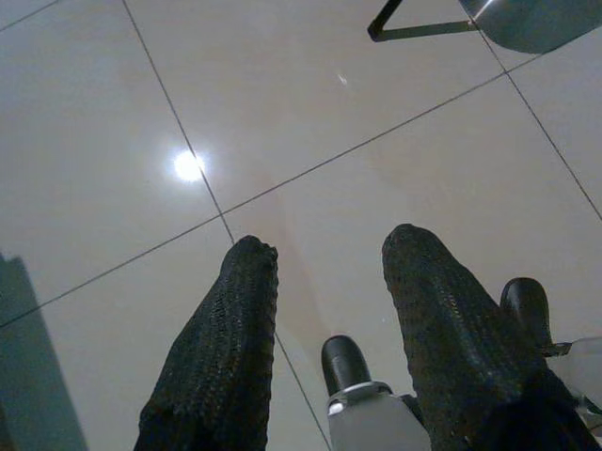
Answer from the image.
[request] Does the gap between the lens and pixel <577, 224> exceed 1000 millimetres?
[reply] no
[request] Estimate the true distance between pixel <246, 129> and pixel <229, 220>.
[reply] 177 millimetres
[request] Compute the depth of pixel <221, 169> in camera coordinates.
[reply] 716 millimetres
